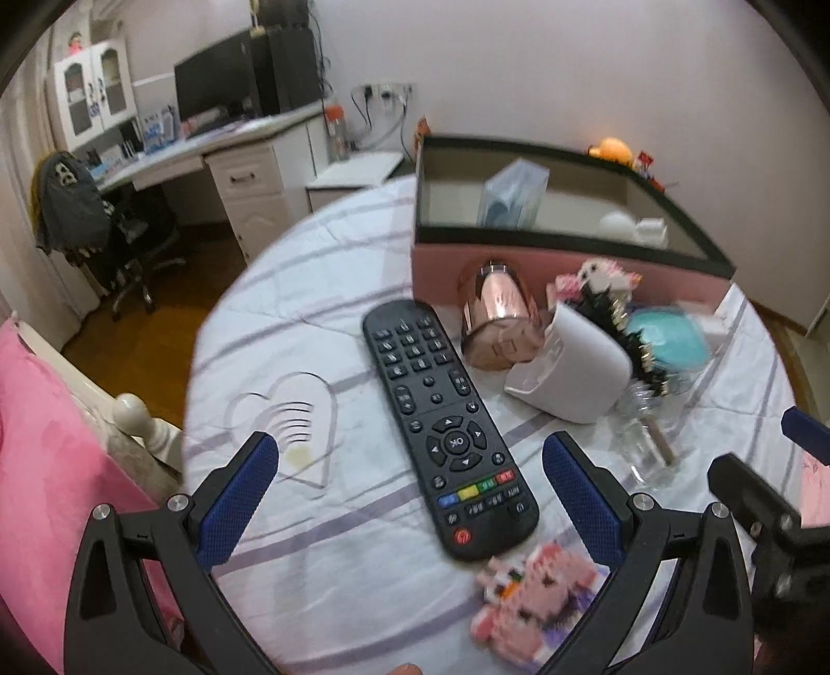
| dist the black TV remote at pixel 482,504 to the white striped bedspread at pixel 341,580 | 69 mm |
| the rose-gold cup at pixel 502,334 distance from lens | 158 mm |
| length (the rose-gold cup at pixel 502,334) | 63 mm |
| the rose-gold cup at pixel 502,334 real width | 41 mm |
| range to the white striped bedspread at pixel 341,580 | 106 mm |
